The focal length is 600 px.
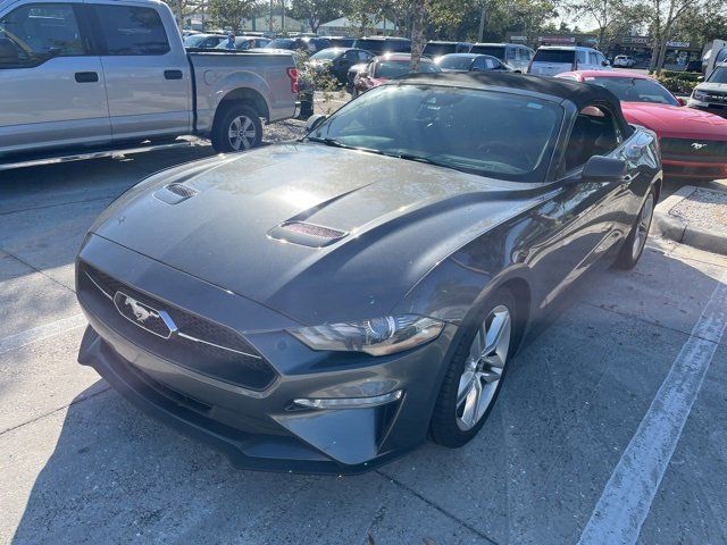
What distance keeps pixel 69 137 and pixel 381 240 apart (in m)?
5.32

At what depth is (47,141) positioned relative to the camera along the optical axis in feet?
20.8

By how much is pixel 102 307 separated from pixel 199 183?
0.84m

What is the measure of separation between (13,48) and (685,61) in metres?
60.5

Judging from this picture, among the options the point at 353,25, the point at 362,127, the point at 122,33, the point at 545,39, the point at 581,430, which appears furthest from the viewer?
the point at 545,39

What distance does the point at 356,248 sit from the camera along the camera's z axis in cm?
248

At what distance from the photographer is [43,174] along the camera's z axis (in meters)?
7.29

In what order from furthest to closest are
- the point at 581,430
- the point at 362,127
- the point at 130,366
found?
the point at 362,127
the point at 581,430
the point at 130,366

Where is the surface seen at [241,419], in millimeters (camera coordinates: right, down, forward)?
(-463, 558, 2271)

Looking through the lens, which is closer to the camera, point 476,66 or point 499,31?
point 476,66

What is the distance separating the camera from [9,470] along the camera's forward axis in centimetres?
259

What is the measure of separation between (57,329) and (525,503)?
292cm

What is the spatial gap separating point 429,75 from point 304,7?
63.4 meters

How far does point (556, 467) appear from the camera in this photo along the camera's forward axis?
2.85 metres

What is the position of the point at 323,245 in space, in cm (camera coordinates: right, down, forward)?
(-17, -11, 247)

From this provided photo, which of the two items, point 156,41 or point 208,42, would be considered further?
point 208,42

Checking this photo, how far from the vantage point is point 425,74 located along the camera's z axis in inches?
174

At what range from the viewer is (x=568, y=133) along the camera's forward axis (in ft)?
11.8

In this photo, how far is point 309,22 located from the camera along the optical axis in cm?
6544

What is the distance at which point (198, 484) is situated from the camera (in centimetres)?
259

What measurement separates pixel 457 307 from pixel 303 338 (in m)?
0.67

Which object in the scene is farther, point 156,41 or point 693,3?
point 693,3

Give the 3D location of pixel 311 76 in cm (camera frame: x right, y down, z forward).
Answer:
(-116, -439, 1341)
